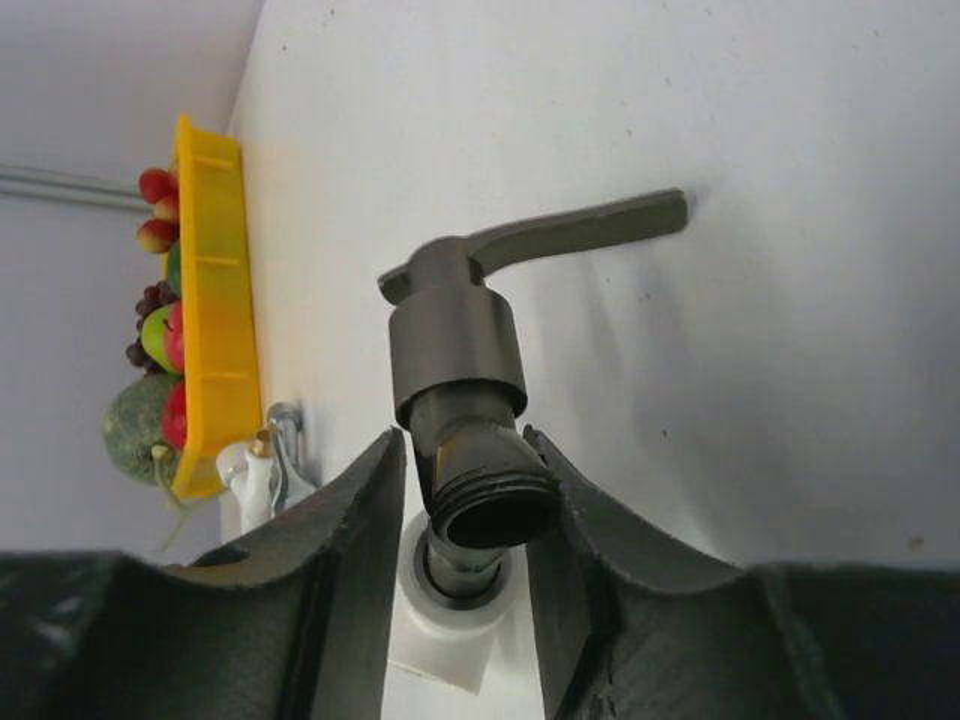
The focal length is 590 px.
**If the items were numbered upward starting from the bottom of the picture, which of the small white fitting at (441, 644) or the dark grey metal faucet at (491, 495) gets the larger number? Answer in JSON.**
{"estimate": "the dark grey metal faucet"}

**Does the small white fitting at (441, 644) fail to be farther from the lens than the dark grey metal faucet at (491, 495)? Answer in JSON.**
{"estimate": "no"}

**In the OpenGL convention, where the camera looks down the negative z axis, which object has the more negative z value, the small white fitting at (441, 644) or the dark grey metal faucet at (491, 495)? Answer in JSON.**
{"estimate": "the small white fitting"}

